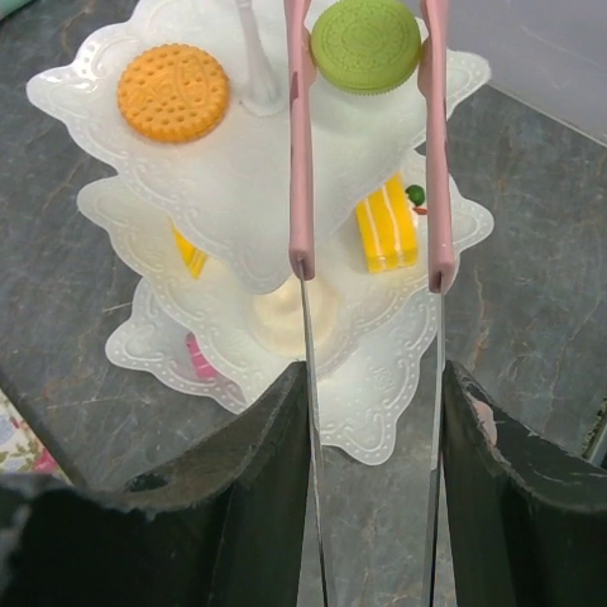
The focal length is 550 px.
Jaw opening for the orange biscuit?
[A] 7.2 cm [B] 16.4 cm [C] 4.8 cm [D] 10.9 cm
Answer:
[C] 4.8 cm
